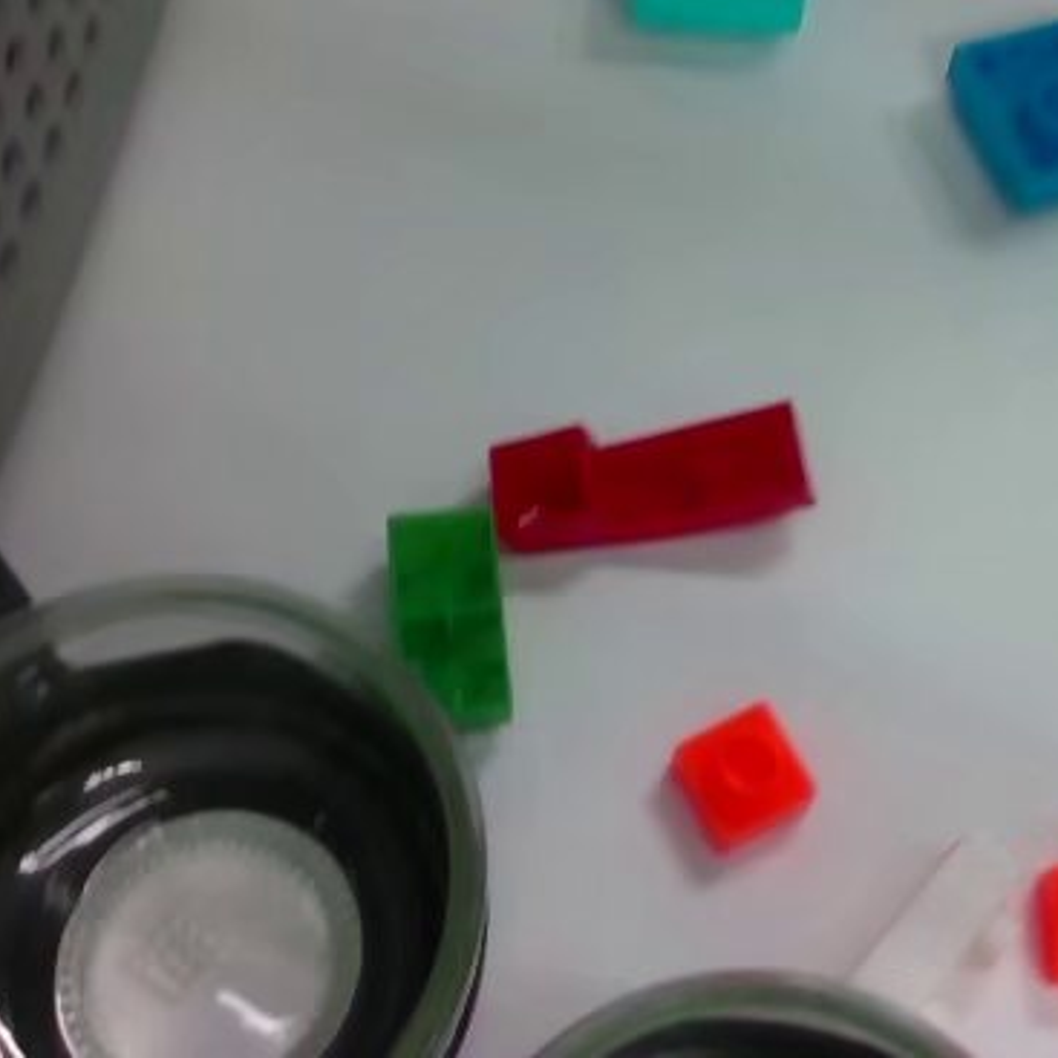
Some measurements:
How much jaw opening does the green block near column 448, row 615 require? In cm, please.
1.6 centimeters

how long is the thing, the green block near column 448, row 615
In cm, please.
3.2 centimeters

